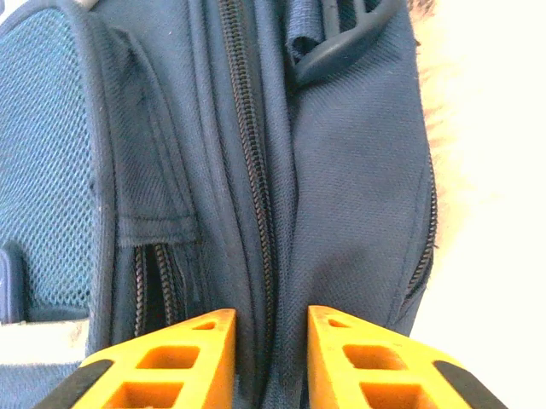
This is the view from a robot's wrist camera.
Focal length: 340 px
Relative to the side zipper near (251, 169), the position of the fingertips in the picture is lower.
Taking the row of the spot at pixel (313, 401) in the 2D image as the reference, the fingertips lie above it.
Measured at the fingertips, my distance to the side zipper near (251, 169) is 1.7 in.
